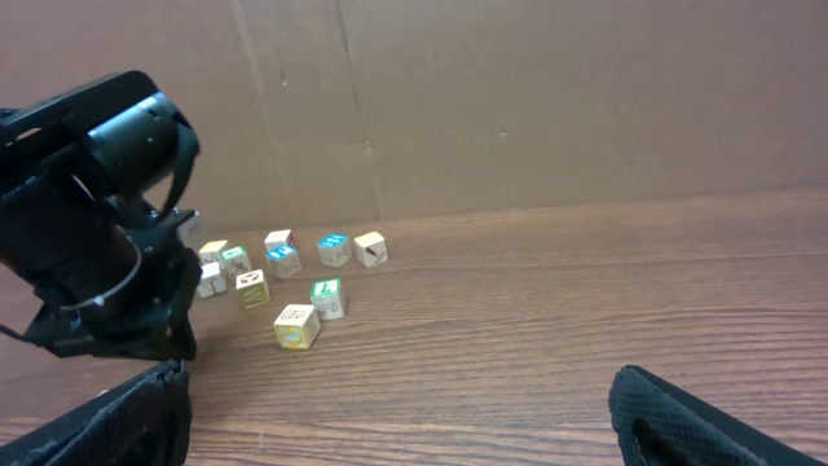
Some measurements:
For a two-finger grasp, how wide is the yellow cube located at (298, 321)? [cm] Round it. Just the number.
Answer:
4
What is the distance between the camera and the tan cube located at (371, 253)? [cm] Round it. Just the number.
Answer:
52
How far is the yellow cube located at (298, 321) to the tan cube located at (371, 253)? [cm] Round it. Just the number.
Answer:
15
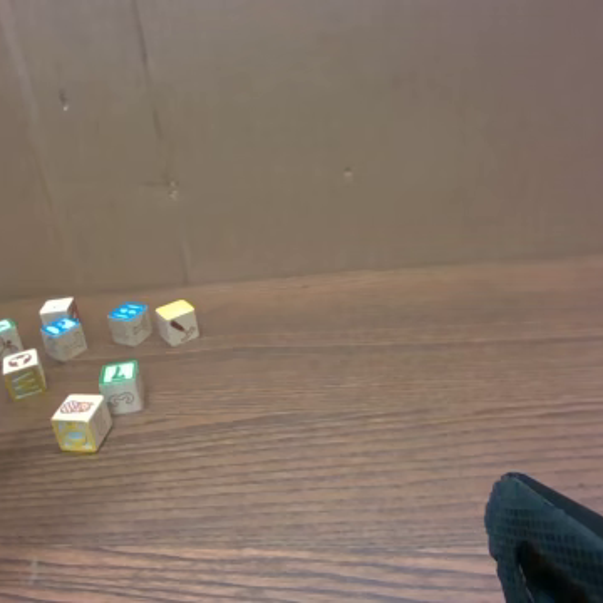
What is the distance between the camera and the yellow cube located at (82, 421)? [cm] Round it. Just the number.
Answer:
39
